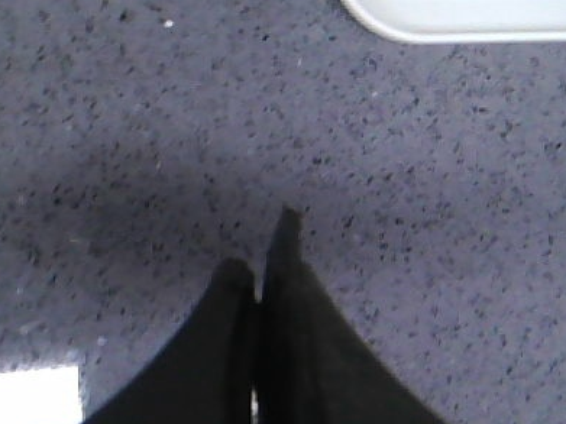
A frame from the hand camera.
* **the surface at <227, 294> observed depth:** 109 mm.
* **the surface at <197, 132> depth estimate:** 253 mm.
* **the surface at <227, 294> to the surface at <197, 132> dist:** 152 mm.
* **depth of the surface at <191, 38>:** 254 mm.
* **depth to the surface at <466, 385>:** 269 mm.
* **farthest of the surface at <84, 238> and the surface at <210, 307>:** The surface at <84, 238>.
